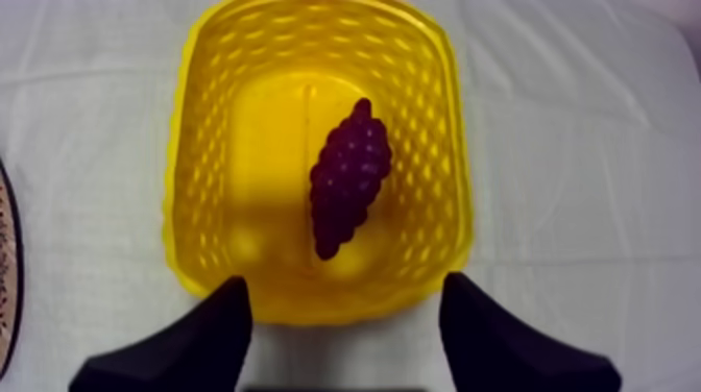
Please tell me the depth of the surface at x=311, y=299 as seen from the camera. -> 27 centimeters
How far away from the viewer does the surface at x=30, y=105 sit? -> 30 centimeters
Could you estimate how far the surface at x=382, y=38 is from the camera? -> 29 centimeters
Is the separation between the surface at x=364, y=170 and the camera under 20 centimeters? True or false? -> false
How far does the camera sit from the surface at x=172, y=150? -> 21 centimeters
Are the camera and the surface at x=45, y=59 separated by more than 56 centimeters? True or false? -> false
